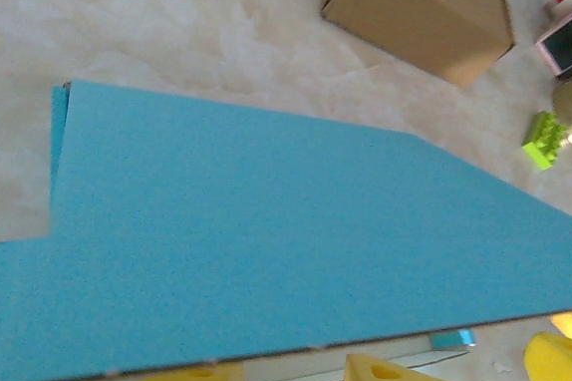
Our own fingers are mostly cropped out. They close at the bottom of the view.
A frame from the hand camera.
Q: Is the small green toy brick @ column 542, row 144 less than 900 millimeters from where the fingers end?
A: yes
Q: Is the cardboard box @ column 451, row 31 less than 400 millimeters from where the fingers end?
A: yes
